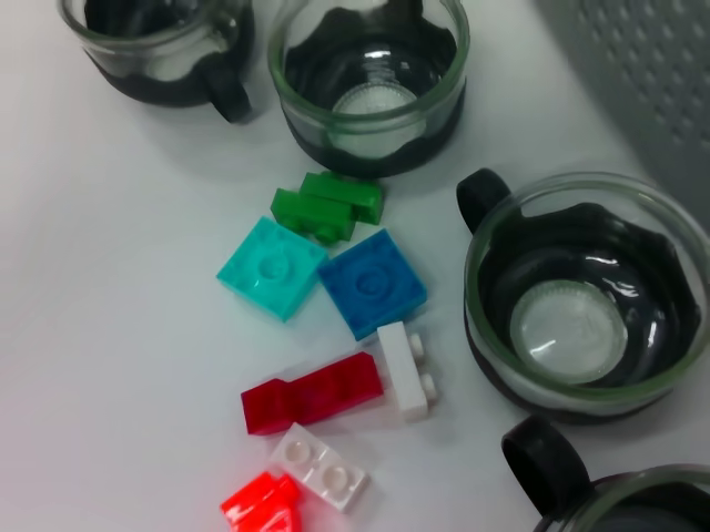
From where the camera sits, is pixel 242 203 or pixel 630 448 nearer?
pixel 630 448

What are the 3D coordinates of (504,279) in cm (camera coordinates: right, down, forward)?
(5.0, 0.3, 23.5)

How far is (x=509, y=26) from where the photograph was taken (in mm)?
298

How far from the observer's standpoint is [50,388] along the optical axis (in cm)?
25.6

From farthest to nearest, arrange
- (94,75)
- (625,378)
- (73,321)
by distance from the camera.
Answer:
(94,75)
(73,321)
(625,378)

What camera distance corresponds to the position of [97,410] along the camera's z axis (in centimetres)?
25.0

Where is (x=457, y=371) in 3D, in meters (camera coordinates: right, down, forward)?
(0.034, 0.036, 0.240)

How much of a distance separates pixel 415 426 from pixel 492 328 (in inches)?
1.95

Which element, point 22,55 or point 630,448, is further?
point 22,55

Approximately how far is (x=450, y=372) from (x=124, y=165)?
0.167 metres

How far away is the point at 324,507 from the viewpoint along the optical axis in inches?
8.88

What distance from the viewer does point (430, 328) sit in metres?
0.247

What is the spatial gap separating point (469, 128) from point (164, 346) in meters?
0.151

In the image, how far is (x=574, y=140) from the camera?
0.272 m

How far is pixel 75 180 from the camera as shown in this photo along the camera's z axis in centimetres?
29.4

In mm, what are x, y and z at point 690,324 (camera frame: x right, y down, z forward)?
(101, 17, 209)

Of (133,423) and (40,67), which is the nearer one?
(133,423)

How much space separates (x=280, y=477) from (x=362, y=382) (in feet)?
0.141

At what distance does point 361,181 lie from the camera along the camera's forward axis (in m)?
0.269

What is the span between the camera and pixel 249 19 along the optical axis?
0.294 m

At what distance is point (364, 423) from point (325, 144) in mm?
104

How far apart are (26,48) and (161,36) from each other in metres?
0.112

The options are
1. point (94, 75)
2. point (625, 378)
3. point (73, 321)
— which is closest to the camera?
point (625, 378)
